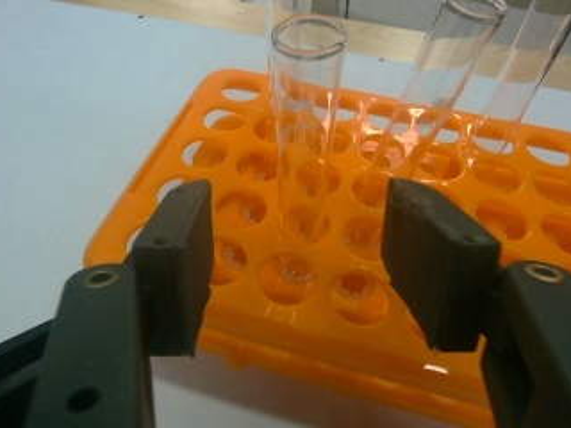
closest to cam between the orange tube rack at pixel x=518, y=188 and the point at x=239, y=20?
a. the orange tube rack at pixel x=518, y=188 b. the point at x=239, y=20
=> a
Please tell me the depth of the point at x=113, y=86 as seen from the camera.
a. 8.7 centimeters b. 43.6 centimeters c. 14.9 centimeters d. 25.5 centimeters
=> d
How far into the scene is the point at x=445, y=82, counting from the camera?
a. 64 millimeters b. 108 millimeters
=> b
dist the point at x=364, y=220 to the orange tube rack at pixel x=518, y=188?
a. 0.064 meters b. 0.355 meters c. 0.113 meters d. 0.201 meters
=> a
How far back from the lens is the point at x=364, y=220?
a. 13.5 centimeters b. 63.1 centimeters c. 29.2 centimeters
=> a
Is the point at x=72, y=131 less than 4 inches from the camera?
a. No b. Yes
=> a
